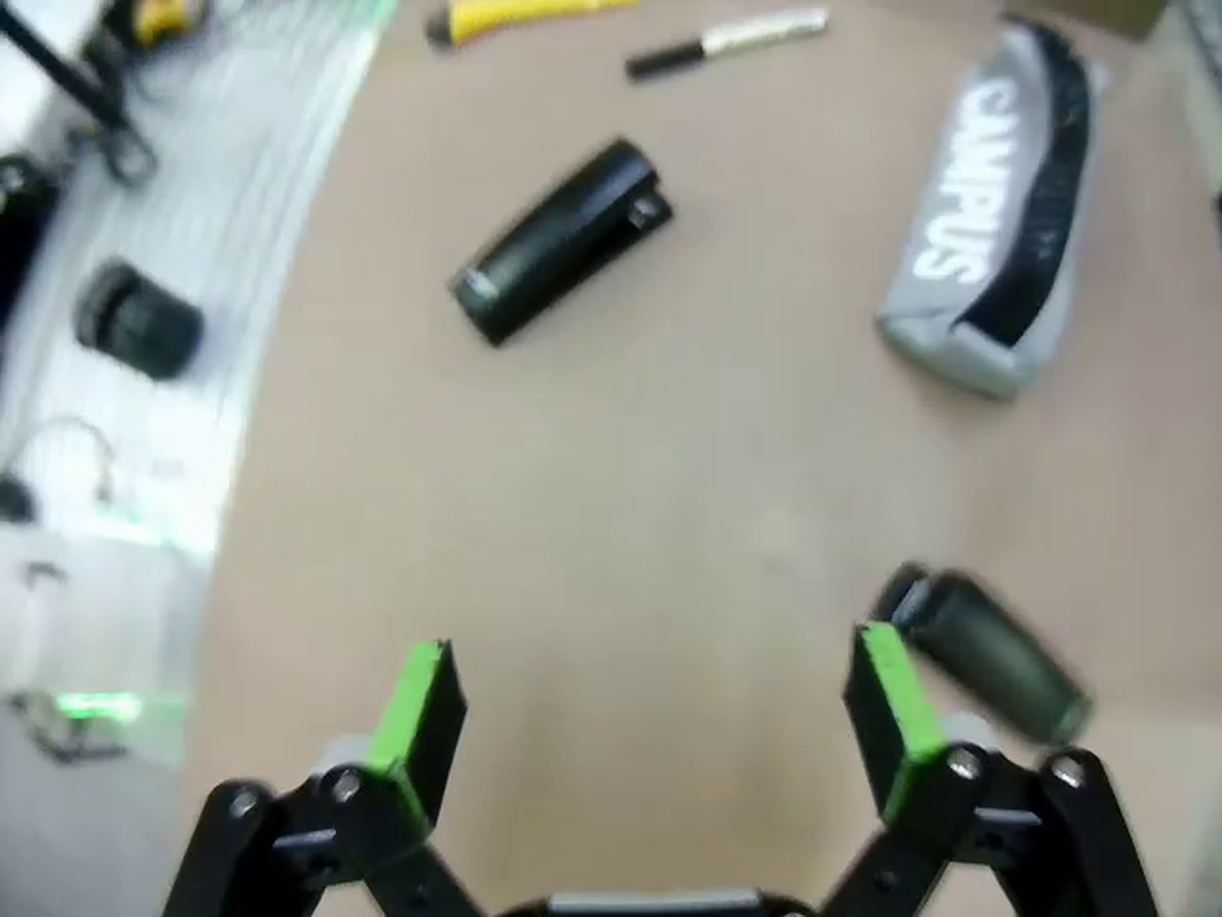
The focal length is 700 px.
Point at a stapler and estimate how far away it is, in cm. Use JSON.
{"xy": [608, 205], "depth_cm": 31.3}
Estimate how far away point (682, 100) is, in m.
0.37
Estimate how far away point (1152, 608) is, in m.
0.28
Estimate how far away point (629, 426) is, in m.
0.33
